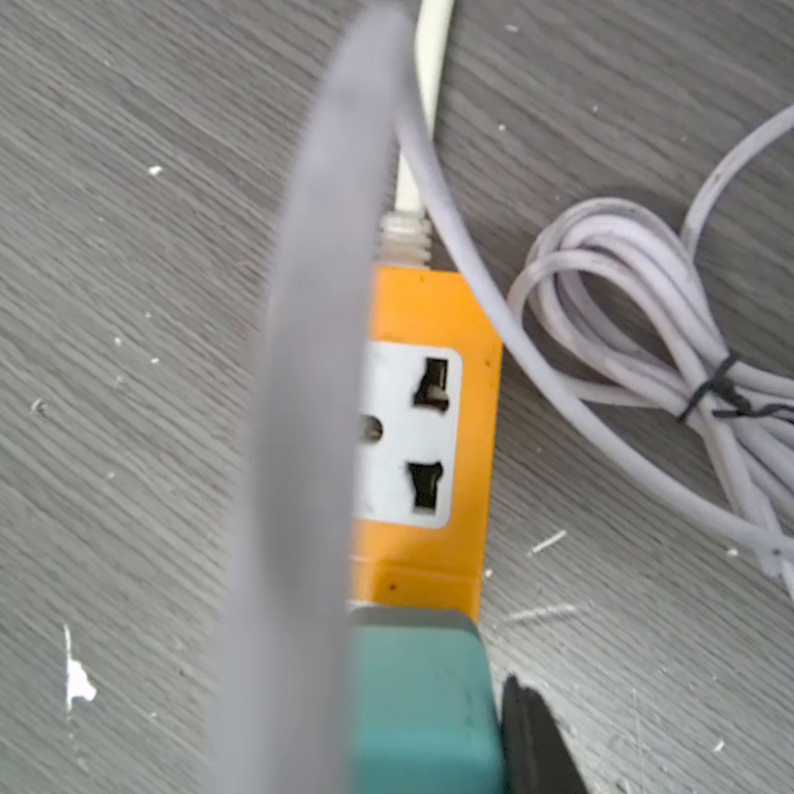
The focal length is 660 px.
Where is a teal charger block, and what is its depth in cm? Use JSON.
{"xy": [430, 747], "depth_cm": 6.8}
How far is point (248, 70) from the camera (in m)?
0.163
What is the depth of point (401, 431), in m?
0.129
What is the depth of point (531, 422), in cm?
15.7
